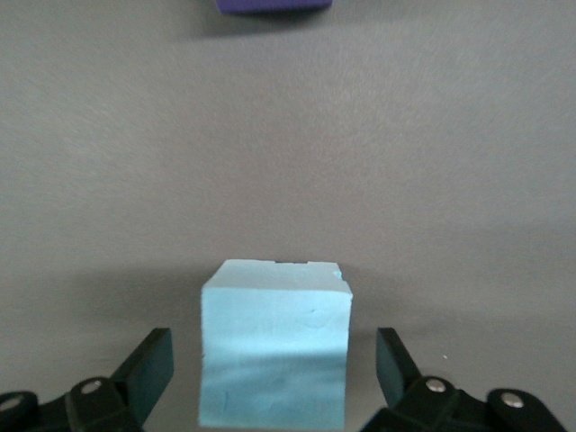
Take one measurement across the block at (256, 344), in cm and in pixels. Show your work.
Physical size ≈ 6.2 cm
Opposite edges: (202, 343), (346, 346)
Size in the image = sqrt((346 - 202)^2 + (346 - 343)^2) = 144 px
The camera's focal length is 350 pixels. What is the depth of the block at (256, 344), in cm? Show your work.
Depth = focal length * physical size / size in the image = 350 * 6.2 / 144 = 15.1 cm
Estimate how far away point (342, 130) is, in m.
0.200
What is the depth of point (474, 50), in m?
0.197
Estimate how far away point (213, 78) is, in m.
0.198
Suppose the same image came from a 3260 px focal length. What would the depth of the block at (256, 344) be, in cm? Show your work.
Depth = focal length * physical size / size in the image = 3260 * 6.2 / 144 = 140.4 cm
